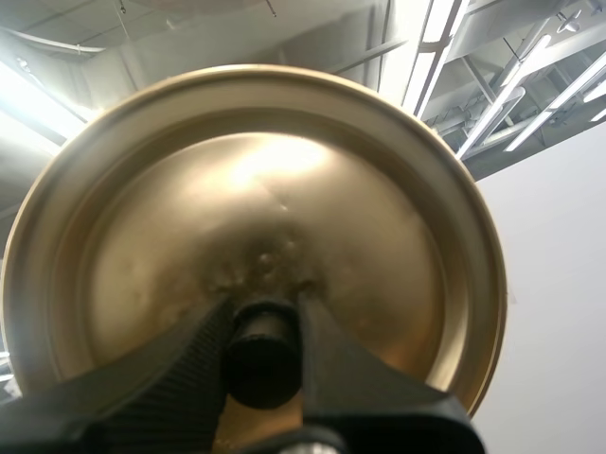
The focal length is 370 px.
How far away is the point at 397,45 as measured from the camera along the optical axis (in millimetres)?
2024

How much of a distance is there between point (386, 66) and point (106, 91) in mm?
1531

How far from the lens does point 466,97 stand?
3.710 metres

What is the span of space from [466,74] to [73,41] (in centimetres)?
315.3

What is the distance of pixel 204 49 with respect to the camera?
174.4 centimetres

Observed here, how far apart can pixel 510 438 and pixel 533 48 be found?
3390 mm

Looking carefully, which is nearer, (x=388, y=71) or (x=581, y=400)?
(x=581, y=400)

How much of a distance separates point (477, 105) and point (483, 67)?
1.492 feet

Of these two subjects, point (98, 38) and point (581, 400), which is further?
point (98, 38)

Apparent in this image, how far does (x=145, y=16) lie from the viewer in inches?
68.31

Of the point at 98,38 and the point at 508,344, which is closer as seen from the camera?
the point at 508,344

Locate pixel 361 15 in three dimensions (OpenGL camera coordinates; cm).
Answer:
(25.0, 102.3, -177.3)

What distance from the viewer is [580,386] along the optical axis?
0.403 metres

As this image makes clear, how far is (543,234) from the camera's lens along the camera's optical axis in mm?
437

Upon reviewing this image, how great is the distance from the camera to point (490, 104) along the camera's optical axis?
11.462ft

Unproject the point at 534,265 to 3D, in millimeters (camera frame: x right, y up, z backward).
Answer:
(266, -47, -432)

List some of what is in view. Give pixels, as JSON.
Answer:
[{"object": "black knob", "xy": [262, 365]}, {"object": "lid", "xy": [312, 218]}]

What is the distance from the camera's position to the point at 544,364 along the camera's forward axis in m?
0.411
